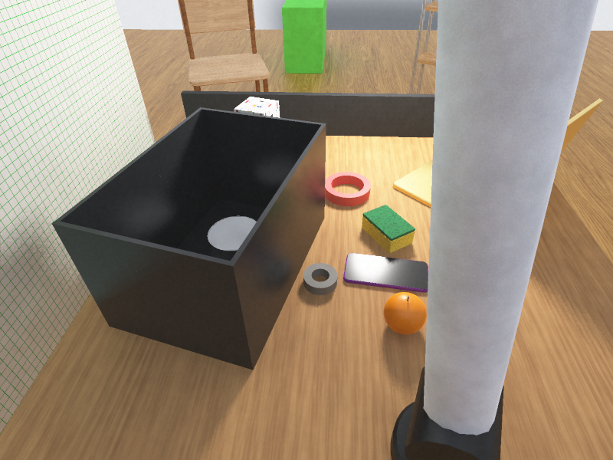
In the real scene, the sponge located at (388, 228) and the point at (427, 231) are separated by 0.107m, point to point.
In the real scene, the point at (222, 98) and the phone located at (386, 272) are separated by 0.702m, point to point.
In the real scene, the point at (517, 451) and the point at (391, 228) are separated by 0.406m, point to point.
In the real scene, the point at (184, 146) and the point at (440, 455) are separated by 0.636m, point to point.
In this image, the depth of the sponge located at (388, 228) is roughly 0.771m.
